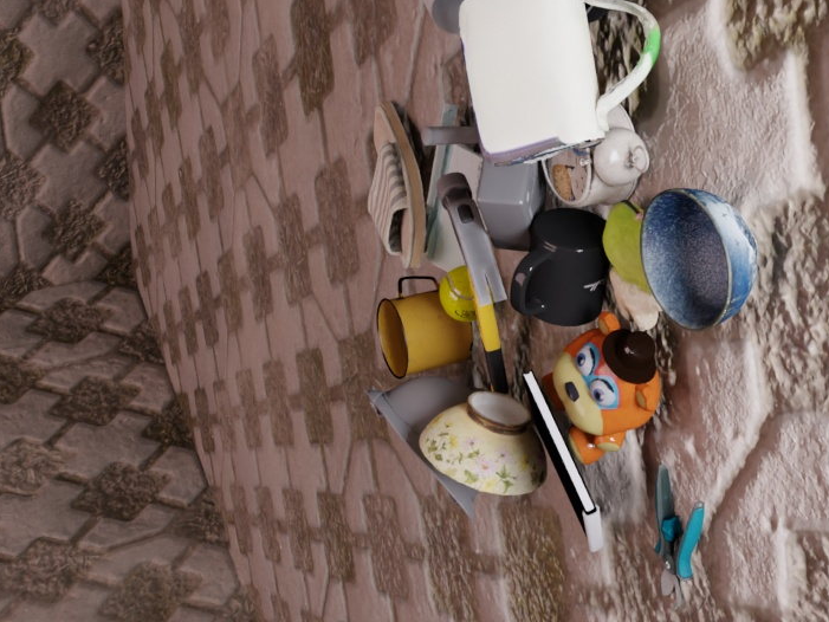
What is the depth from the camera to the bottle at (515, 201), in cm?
108.0
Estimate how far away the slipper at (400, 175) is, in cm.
137.0
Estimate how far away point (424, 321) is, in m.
1.311
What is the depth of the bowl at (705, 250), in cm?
86.3
